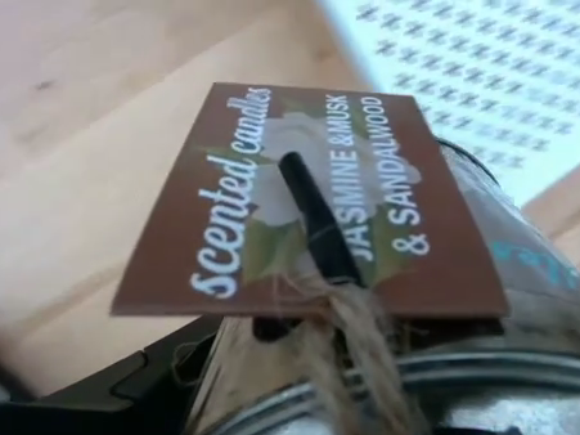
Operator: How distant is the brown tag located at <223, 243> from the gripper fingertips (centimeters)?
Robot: roughly 5.6 centimeters
